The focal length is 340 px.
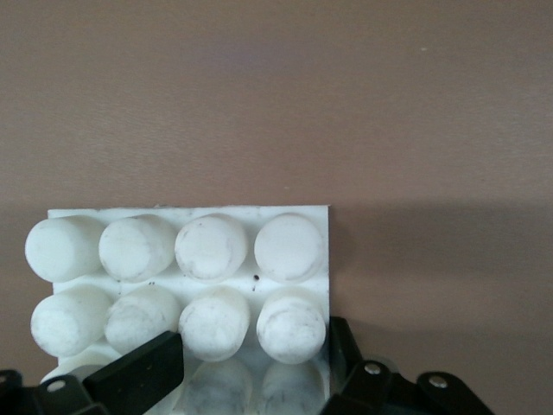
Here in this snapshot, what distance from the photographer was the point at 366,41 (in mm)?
139

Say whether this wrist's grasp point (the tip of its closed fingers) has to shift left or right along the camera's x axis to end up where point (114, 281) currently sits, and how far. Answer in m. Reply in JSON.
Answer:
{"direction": "left", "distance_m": 0.061}

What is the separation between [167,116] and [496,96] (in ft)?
0.460

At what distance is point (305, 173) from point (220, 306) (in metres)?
0.065

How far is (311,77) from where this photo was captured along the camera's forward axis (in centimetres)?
14.2

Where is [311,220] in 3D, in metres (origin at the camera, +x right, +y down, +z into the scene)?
(0.014, 0.005, 0.140)

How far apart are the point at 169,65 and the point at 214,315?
0.109 meters

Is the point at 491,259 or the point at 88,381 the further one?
the point at 491,259

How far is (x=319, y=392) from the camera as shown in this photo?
5.21 inches

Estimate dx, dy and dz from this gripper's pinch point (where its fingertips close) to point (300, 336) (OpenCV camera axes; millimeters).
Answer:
(19, -12, -38)

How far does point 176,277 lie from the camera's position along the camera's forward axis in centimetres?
14.4

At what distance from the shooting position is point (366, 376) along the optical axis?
10.6cm

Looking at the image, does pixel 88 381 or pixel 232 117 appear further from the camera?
pixel 232 117

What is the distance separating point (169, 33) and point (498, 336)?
0.642 feet

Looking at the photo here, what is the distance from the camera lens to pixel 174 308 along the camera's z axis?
5.54 inches

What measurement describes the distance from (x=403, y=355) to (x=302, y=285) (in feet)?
0.186

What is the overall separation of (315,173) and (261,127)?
1.22 inches

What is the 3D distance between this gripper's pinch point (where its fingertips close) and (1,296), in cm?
12.8

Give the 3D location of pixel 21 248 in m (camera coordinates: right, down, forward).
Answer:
(-0.126, 0.019, 0.162)

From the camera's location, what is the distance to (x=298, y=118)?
144 mm

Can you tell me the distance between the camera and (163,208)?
0.148m

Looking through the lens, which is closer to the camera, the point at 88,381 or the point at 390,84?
the point at 88,381

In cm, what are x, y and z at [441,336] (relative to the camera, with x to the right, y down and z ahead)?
(7.1, 5.6, 14.6)

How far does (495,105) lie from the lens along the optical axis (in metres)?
0.137
